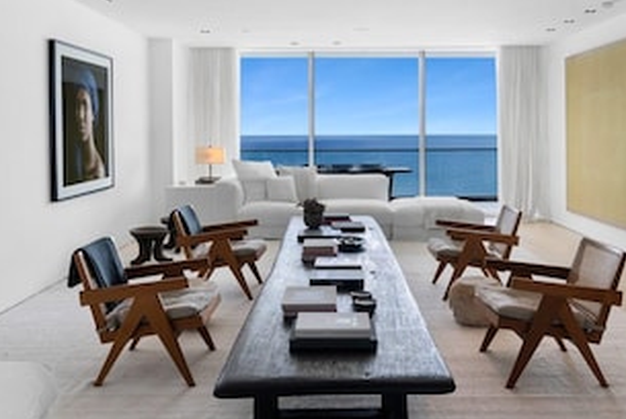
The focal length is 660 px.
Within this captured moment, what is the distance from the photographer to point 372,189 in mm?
8620

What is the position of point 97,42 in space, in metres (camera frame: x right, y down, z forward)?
(-2.28, -1.79, 6.95)

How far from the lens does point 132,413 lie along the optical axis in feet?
10.7

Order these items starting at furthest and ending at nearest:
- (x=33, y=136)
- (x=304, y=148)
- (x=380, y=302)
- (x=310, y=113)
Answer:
1. (x=304, y=148)
2. (x=310, y=113)
3. (x=33, y=136)
4. (x=380, y=302)

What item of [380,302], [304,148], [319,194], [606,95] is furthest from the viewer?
[304,148]

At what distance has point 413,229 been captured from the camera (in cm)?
792

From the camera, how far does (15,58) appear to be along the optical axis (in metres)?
5.08

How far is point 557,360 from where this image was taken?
393cm

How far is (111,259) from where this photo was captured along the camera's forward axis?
3.95m

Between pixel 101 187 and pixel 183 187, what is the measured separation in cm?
127

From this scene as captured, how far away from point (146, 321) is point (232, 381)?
148 cm

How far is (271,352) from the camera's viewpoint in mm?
2660

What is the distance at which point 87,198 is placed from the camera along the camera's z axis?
6.71m

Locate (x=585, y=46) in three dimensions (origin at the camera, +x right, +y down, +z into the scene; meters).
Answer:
(3.45, -2.07, 8.08)

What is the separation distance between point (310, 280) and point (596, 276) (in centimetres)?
160

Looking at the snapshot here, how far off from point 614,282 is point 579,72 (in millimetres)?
5368

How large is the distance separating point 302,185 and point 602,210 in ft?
12.1

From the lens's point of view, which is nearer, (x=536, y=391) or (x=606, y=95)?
(x=536, y=391)

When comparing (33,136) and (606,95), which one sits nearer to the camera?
(33,136)

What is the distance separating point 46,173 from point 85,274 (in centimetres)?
249

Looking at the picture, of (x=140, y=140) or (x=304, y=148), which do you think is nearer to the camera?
(x=140, y=140)

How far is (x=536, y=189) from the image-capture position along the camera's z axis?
9748 millimetres

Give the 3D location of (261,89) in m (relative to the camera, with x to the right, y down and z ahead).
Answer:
(-1.15, -2.75, 14.83)
